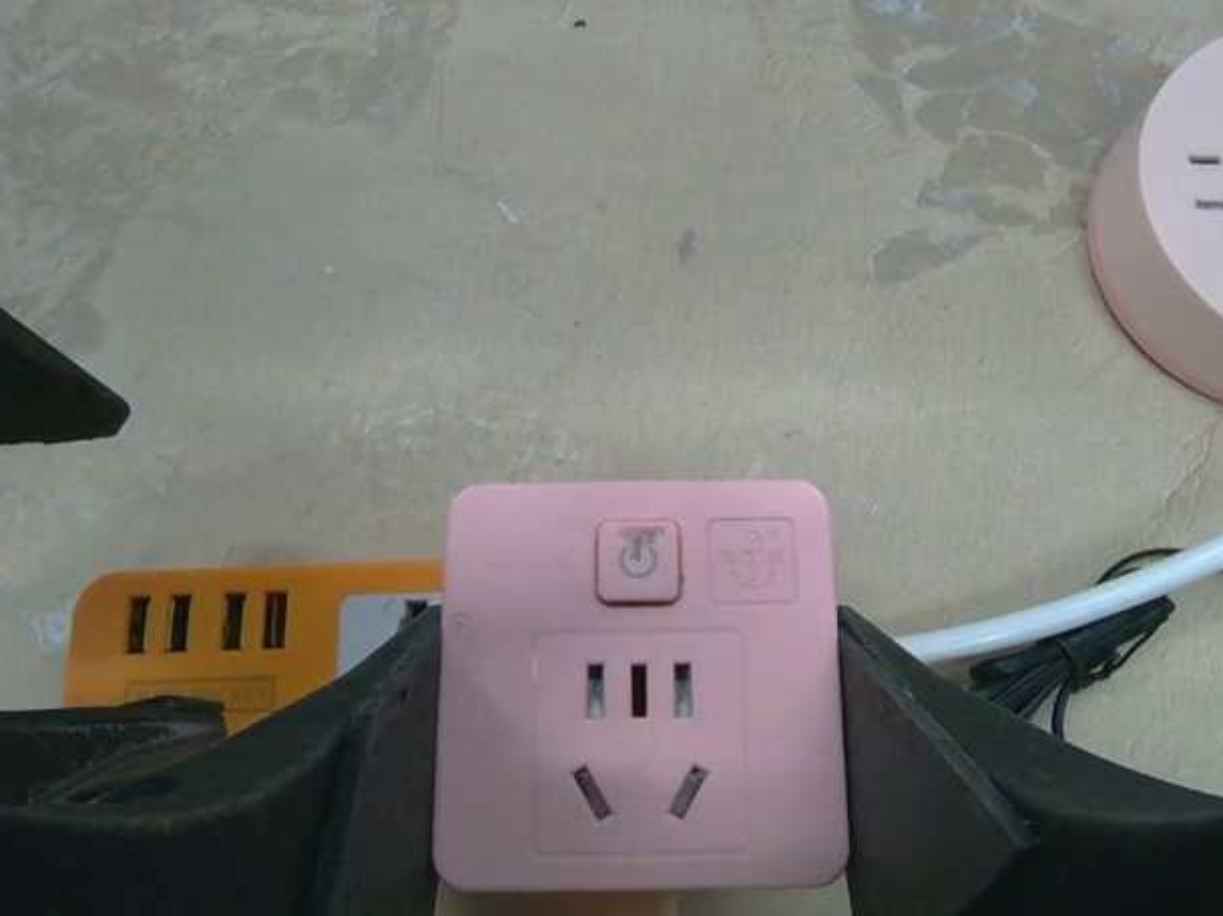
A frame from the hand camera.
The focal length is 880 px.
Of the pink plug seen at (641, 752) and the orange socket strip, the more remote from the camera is the orange socket strip.
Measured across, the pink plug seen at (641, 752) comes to 5.7 cm.
